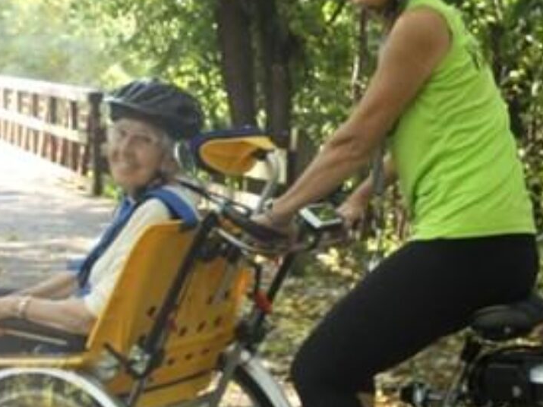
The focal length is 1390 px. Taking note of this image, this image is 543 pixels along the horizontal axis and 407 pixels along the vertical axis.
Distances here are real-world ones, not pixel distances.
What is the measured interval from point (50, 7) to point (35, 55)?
1453 cm

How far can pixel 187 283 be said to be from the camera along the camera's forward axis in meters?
4.18

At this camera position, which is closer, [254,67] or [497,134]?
[497,134]

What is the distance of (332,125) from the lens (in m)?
11.9

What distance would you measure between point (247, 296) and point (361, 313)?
1.00 meters

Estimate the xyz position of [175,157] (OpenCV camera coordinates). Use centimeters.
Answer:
(-30, -14, 438)

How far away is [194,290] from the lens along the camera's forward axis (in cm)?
426

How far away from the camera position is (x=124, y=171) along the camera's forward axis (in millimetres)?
4341

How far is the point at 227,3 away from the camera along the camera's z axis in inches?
448

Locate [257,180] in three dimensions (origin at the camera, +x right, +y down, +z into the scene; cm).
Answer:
(-13, -21, 1286)

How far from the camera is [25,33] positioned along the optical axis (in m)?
59.1

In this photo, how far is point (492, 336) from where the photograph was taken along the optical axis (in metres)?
3.57

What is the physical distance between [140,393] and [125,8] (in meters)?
11.1

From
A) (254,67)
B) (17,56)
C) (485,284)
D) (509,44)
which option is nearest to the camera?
(485,284)

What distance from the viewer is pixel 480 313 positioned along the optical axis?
360 cm

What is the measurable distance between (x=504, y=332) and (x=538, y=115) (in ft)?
17.2

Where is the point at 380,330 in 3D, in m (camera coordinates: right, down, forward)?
(0.29, 0.34, 3.66)

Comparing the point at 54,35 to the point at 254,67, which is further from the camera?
the point at 54,35

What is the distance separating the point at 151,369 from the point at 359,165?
38.8 inches

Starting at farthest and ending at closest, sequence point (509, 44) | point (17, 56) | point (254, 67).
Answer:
point (17, 56) > point (254, 67) > point (509, 44)

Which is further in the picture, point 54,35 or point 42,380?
point 54,35

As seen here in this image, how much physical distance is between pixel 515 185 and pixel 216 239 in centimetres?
91

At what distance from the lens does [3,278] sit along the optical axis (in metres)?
10.7
